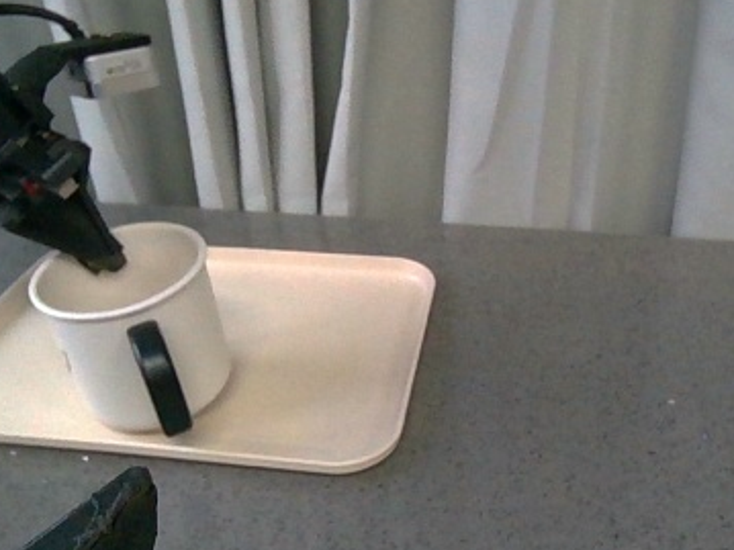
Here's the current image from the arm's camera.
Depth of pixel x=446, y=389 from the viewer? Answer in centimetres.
About 50.5 centimetres.
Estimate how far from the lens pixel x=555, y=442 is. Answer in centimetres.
About 45.5 centimetres.
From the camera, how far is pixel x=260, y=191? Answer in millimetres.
About 734 millimetres.
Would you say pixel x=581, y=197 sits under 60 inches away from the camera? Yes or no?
Yes.
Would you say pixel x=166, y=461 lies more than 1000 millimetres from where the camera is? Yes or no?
No.
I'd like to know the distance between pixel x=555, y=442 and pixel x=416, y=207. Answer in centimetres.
About 31.7 centimetres.
